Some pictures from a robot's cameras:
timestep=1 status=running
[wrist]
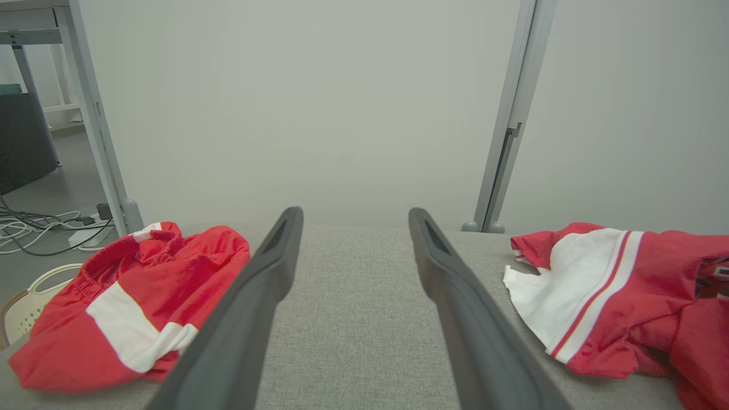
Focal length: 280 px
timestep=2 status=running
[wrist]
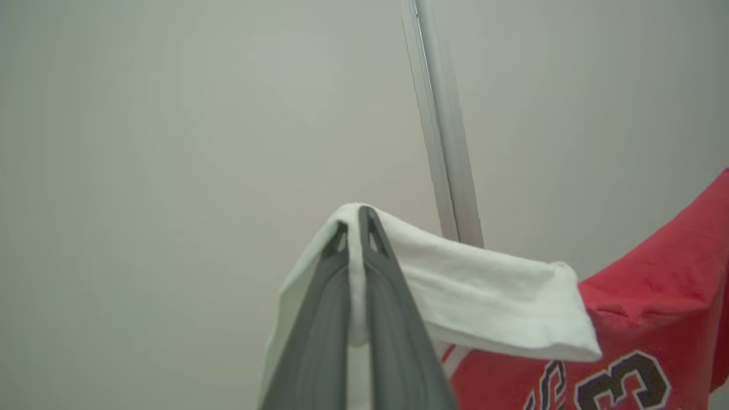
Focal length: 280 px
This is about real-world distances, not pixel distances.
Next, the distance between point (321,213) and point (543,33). approx. 46.9 centimeters
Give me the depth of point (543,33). approx. 45.0 centimeters
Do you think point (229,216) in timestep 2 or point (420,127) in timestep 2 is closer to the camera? point (229,216) in timestep 2
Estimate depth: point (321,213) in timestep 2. approx. 38.3 centimeters
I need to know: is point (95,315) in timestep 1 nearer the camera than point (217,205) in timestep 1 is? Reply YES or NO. YES
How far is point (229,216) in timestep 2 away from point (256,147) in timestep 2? approx. 9.5 centimeters
